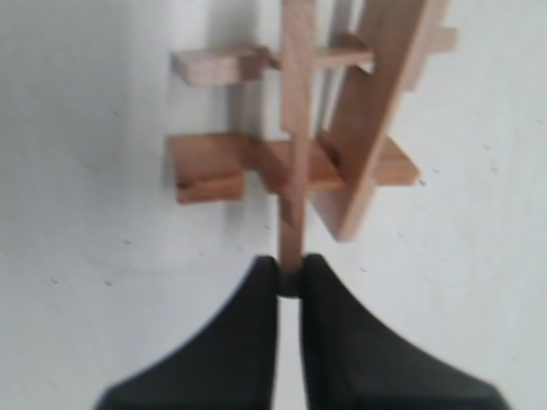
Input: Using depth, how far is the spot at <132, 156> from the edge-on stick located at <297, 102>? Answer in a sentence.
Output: The spot at <132, 156> and the edge-on stick located at <297, 102> sit about 6 cm from each other.
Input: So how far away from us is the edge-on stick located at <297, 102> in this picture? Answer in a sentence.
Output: From the look of it, the edge-on stick located at <297, 102> is 10 cm from the camera.
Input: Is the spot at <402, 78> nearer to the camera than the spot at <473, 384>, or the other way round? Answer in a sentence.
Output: From the camera's viewpoint, the closer of the spot at <473, 384> and the spot at <402, 78> is the spot at <473, 384>.
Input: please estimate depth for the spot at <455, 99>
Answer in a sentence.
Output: The distance between the lens and the spot at <455, 99> is 16 cm.
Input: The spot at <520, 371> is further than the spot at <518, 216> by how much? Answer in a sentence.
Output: Taking the spot at <518, 216> as the reference, the spot at <520, 371> is farther away by 6 cm.
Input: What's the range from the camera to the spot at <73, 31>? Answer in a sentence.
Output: The depth of the spot at <73, 31> is 11 cm.
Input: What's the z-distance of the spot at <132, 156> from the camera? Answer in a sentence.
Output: From the viewpoint of this photo, the spot at <132, 156> is 13 cm away.
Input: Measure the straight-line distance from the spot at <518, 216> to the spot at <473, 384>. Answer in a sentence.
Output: A string stretched from the spot at <518, 216> to the spot at <473, 384> would measure 16 cm.
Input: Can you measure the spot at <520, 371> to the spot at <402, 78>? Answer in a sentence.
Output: Going straight from the spot at <520, 371> to the spot at <402, 78> covers 23 cm.
